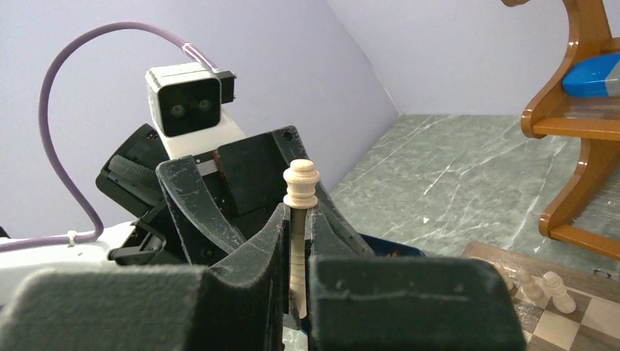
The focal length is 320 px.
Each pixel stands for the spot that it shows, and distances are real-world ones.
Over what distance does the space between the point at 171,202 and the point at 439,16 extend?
1.884 feet

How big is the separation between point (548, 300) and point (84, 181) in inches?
30.60

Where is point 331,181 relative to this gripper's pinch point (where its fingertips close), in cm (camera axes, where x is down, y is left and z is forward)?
(0.2, -4.9, 71.8)

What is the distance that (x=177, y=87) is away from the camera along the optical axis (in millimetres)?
199

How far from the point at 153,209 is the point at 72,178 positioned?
48.0 cm

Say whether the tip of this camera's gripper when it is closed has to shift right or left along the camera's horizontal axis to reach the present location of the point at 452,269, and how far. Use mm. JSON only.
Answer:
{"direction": "right", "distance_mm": 21}

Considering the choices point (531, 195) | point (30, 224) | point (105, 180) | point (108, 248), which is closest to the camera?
point (105, 180)

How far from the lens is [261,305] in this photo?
5.6cm

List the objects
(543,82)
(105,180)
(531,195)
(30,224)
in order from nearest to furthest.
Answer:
(105,180) → (531,195) → (543,82) → (30,224)

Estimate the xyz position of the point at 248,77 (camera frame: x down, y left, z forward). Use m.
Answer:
(-0.223, 0.155, 0.736)

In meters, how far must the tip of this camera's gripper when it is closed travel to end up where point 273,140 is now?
0.092

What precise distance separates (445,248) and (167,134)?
43.4 centimetres

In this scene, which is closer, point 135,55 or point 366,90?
point 135,55

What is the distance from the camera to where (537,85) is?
0.527 m

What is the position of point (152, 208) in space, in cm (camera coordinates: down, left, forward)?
(3.0, 14.4, 27.9)

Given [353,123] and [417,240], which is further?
[353,123]

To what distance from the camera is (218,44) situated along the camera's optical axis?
697 mm

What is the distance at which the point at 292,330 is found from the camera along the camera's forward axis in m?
0.576

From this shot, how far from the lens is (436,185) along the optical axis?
605 mm

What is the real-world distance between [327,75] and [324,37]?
0.306 feet

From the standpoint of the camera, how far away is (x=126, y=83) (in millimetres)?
634

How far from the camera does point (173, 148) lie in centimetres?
21.7

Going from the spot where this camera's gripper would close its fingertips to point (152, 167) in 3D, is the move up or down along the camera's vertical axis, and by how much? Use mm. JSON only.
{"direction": "up", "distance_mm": 24}

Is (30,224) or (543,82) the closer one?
(543,82)

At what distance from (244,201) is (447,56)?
57.5 centimetres

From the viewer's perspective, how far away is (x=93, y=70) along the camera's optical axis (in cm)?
60.8

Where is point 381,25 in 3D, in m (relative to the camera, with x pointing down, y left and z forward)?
(-0.333, -0.146, 0.706)
